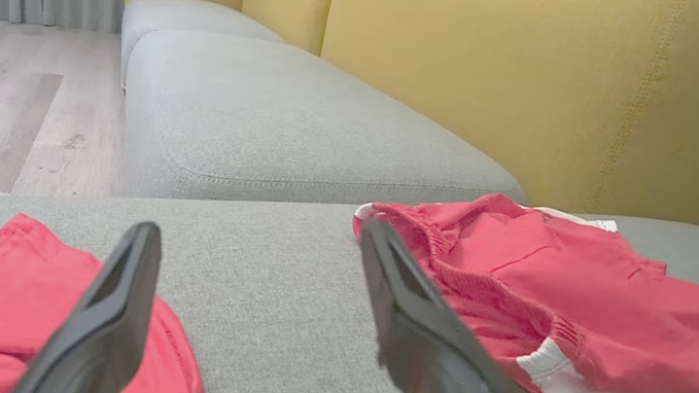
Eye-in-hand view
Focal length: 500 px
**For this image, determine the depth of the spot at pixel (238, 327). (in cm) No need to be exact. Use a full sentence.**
Along the camera's viewing axis, the spot at pixel (238, 327) is 27 cm out.

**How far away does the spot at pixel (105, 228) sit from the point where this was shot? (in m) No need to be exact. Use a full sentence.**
Measured from the camera, the spot at pixel (105, 228) is 0.34 m away.

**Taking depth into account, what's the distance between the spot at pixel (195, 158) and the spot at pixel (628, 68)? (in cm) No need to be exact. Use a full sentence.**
Measured in 3D, the distance from the spot at pixel (195, 158) to the spot at pixel (628, 68) is 59 cm.

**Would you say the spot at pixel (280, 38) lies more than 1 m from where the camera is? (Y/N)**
Y.

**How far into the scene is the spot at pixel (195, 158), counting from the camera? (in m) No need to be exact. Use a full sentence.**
The spot at pixel (195, 158) has a depth from the camera of 0.61 m.

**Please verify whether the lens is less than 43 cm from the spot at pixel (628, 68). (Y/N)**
N.

